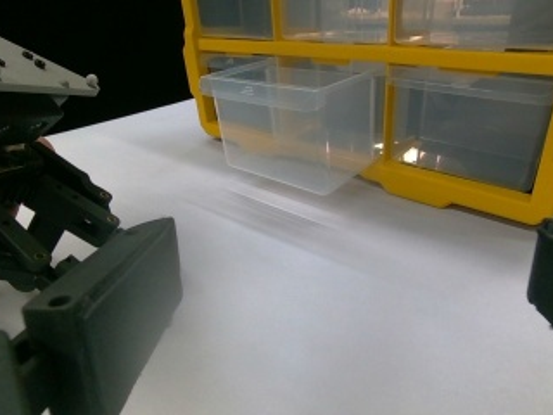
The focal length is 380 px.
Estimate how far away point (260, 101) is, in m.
0.265
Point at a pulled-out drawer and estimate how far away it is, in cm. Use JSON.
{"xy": [294, 121], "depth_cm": 26.1}
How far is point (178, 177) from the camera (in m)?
0.377
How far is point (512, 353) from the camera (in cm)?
18.1
